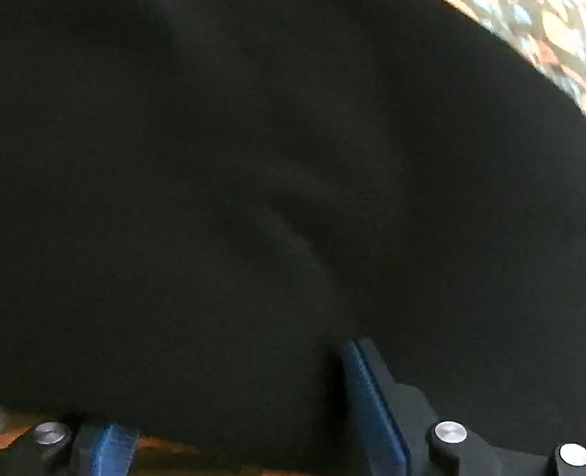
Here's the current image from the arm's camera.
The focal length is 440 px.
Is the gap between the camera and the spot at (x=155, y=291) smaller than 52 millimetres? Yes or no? No.
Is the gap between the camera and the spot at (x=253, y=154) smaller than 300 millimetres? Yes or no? Yes.
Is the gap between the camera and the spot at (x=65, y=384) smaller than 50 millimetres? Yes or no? No.
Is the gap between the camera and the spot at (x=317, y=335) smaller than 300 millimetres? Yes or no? Yes.
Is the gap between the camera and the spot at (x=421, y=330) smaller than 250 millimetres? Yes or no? Yes.
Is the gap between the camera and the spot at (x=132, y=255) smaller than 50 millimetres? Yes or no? No.
